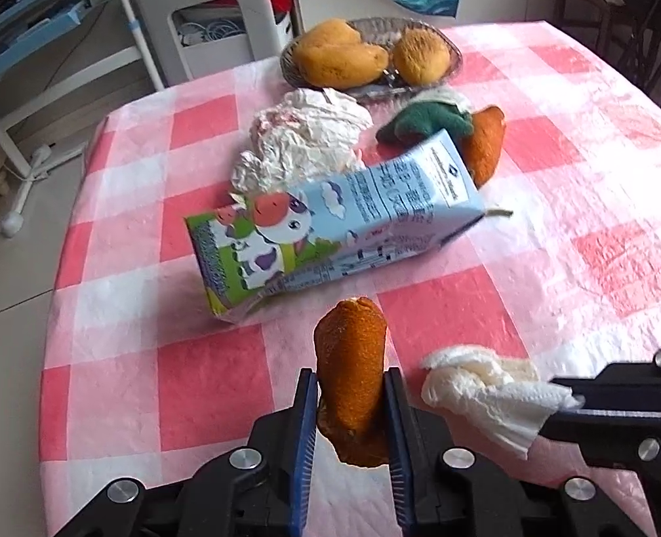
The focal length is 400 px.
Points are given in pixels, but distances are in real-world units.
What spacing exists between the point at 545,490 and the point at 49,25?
3.046 ft

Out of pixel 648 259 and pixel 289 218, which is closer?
pixel 289 218

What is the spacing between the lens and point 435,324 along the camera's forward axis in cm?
17.7

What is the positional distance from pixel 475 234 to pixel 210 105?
0.789ft

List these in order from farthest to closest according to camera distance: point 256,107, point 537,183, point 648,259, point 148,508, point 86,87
1. point 86,87
2. point 256,107
3. point 537,183
4. point 648,259
5. point 148,508

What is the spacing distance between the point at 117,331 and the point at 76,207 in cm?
12.8

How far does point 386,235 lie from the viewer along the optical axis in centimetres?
16.4

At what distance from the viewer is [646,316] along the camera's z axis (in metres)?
0.16

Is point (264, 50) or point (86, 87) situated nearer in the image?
point (264, 50)

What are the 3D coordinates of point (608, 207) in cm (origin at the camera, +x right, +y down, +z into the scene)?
(16.8, -3.8, 20.1)

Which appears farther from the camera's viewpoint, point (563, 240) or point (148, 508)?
point (563, 240)

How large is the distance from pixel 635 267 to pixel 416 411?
0.554ft

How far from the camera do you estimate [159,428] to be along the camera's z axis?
0.529 feet

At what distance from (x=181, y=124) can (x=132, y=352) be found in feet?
0.65

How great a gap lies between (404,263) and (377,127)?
116 millimetres

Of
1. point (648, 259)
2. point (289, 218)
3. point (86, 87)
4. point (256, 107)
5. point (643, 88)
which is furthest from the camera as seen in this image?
point (86, 87)

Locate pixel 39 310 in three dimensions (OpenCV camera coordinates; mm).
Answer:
(-697, 94, 781)

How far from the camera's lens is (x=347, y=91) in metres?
0.29

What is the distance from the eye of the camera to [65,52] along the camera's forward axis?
0.98 meters

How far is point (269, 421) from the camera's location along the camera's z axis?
0.10 meters

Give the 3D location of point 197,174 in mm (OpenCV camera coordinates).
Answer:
(-90, -64, 260)

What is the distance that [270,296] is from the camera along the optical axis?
196 millimetres

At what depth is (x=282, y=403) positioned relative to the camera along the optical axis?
0.536 feet
